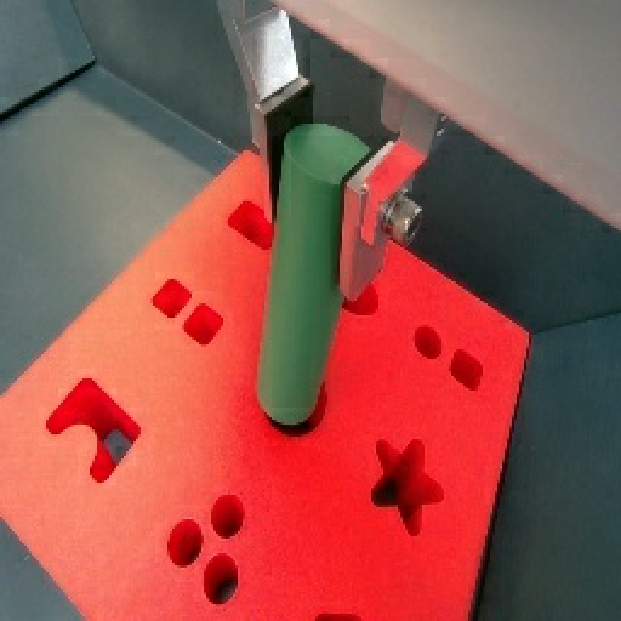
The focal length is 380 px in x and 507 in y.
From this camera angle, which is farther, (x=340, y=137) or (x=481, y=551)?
(x=481, y=551)

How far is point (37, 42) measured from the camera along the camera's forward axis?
1.258 feet

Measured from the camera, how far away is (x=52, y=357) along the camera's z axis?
202 mm

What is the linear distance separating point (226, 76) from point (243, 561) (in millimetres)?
301

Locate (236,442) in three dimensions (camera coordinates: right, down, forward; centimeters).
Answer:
(-3.4, 5.0, 19.1)

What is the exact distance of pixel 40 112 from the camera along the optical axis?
37.4 centimetres

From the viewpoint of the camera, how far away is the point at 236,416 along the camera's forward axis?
198mm

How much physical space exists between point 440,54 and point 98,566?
7.35 inches

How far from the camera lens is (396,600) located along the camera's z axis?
0.545 ft

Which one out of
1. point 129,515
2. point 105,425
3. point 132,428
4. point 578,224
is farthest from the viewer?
point 578,224

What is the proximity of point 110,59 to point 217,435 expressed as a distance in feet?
1.224

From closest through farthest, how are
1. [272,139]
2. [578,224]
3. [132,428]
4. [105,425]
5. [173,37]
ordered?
[272,139] < [132,428] < [105,425] < [578,224] < [173,37]

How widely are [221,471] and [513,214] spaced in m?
0.237

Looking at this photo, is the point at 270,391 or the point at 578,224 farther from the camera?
the point at 578,224

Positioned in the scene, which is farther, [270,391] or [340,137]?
[270,391]

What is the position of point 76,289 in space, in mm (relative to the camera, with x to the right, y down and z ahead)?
(-172, -12, 284)

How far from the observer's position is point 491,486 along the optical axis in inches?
7.65

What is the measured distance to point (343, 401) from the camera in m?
0.208

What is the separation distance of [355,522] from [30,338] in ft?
0.783

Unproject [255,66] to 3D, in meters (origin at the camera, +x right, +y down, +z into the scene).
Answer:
(-0.015, -0.059, 0.121)

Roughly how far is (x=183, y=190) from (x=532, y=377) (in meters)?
0.310

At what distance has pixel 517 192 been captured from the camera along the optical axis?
0.861 feet

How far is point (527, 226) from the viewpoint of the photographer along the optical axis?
0.269 m
